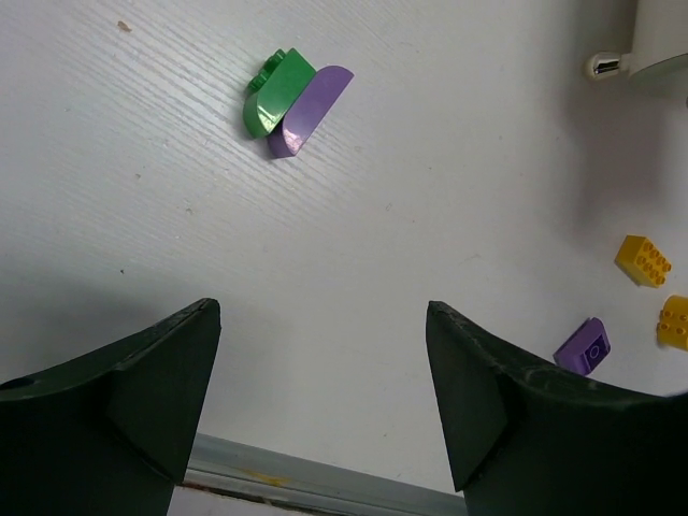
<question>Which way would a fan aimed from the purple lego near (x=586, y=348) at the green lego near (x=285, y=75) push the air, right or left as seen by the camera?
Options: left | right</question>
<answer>left</answer>
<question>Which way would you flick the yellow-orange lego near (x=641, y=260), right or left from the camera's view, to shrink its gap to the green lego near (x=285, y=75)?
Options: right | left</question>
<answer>left</answer>
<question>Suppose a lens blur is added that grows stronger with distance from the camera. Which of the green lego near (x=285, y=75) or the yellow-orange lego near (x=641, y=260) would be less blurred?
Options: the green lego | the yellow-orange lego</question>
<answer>the green lego</answer>
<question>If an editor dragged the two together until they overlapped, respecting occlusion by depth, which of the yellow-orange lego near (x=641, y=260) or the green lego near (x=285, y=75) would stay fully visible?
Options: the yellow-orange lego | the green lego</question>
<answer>the green lego</answer>
